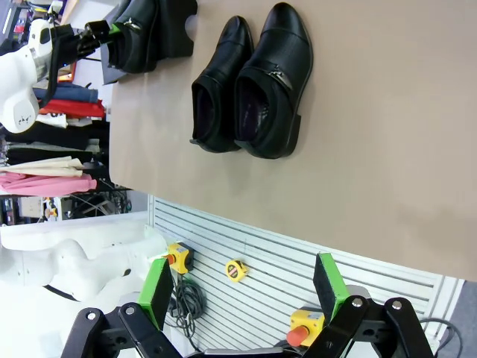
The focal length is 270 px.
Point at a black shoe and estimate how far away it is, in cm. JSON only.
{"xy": [272, 78], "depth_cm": 36.1}
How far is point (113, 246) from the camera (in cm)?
85.6
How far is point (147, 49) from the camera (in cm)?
53.6
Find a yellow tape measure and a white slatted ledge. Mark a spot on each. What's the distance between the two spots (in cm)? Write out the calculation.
Yellow tape measure: at (235, 270), depth ≈ 71.5 cm
White slatted ledge: at (249, 311), depth ≈ 71.6 cm
Difference across the image ≈ 13.4 cm
Depth difference = 71.6 − 71.5 = 0.1 cm
Total distance = √(difference across the image² + depth difference²) = √(13.4² + 0.1²) = 13.4 cm
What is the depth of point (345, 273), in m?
0.520
